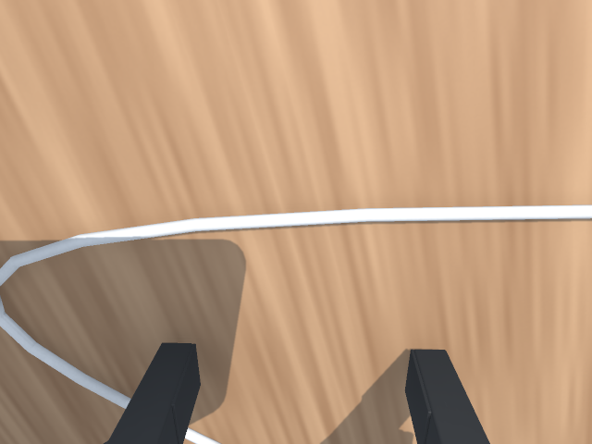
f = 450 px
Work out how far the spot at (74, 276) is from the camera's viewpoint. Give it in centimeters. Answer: 11.4 cm
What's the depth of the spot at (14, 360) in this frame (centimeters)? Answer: 12.7 cm
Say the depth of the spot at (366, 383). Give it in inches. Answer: 5.0 in
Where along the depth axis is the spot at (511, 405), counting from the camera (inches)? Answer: 5.1 in
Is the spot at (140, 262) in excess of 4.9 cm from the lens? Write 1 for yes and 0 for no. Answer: 1
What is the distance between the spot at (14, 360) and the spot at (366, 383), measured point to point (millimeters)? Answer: 99 mm
